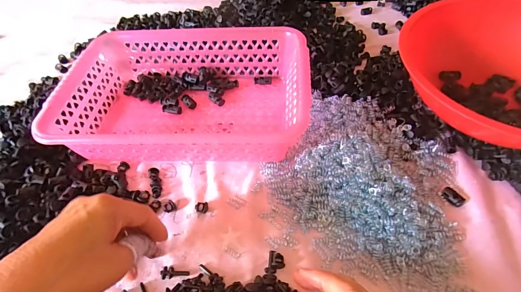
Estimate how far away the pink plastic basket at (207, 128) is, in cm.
42.0
